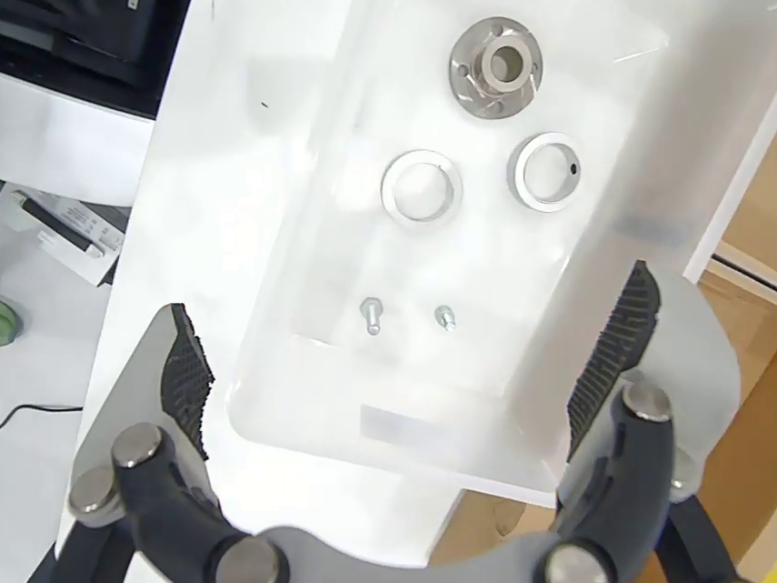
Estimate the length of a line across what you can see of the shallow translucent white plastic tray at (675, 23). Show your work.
Physical size ~ 22.6 cm
Edge pixels: (327, 91), (725, 227)
Size in the image = sqrt((725 - 327)**2 + (227 - 91)**2) = 421 px
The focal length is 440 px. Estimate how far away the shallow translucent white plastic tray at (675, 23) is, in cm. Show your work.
Depth = focal length * physical size / size in the image = 440 * 22.6 / 421 = 23.6 cm
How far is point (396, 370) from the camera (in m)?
0.31
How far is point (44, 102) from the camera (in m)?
0.52
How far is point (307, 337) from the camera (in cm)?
29.6
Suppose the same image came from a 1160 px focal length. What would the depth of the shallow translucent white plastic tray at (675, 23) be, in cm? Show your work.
Depth = focal length * physical size / size in the image = 1160 * 22.6 / 421 = 62.3 cm
